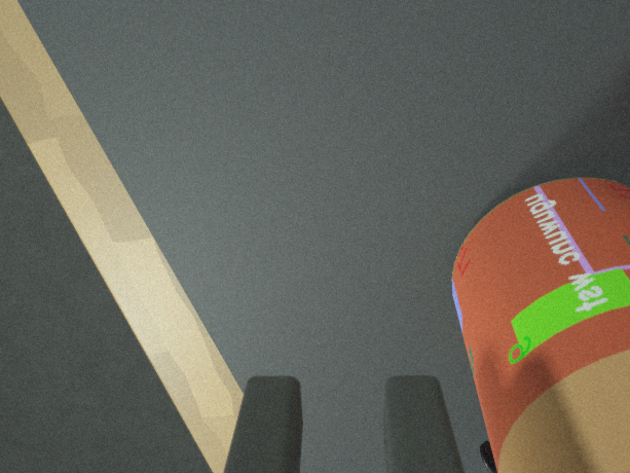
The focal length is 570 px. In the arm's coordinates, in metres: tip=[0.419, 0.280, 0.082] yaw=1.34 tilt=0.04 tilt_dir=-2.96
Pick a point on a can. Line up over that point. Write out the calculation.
Can: pixel (585, 357)
Where the gripper would land: (345, 177)
Offset right in the image ~ 0.052 m
Offset up in the image ~ -0.005 m
Image right, in the arm's axes = (cos(yaw), sin(yaw)) = (cos(1.34), sin(1.34)) = (0.229, 0.973)
Image up, in the arm's axes = (-sin(yaw), cos(yaw)) = (-0.973, 0.229)
Move = offset right * image right + offset up * image up = 0.052 * (0.229, 0.973) + (-0.005) * (-0.973, 0.229) = (0.017, 0.049) m
Target = tip + move = (0.419, 0.280) + (0.017, 0.049) = (0.436, 0.329) m
Length of the move = sqrt(0.017**2 + 0.049**2) = 0.052 m
Lined up to begin with (within 0.02 m)? 0.052 >= 0.02, so no
